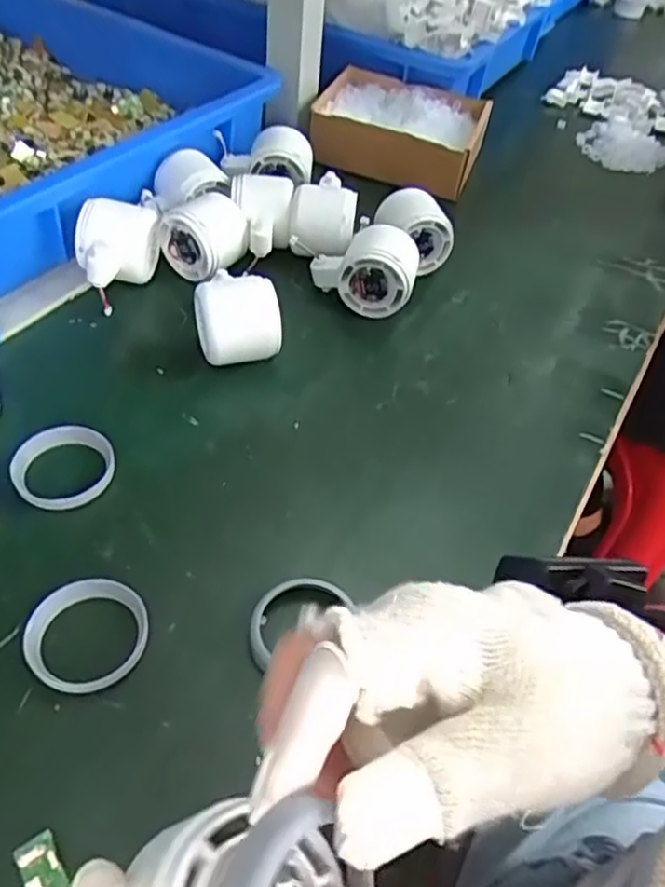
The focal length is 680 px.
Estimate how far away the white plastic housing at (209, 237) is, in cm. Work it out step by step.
Edges: (164, 256), (245, 215)
Real size: about 7.4 cm
Apparent size = sqrt((245 - 164)^2 + (256 - 215)^2) = 91 px
Depth = focal length * real size / apparent size = 680 * 7.4 / 91 = 55.3 cm
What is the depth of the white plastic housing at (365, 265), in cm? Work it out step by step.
Edges: (310, 271), (417, 271)
Real size: about 8.4 cm
Apparent size = 417 - 310 = 107 px
Depth = focal length * real size / apparent size = 680 * 8.4 / 107 = 53.4 cm
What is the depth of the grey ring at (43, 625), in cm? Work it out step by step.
Edges: (22, 637), (148, 636)
Real size: about 6.5 cm
Apparent size = sqrt((148 - 22)^2 + (637 - 636)^2) = 126 px
Depth = focal length * real size / apparent size = 680 * 6.5 / 126 = 35.1 cm
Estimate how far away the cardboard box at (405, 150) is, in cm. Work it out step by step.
Edges: (310, 105), (480, 151)
Real size: about 18.6 cm
Apparent size = sqrt((480 - 310)^2 + (151 - 105)^2) = 176 px
Depth = focal length * real size / apparent size = 680 * 18.6 / 176 = 71.9 cm
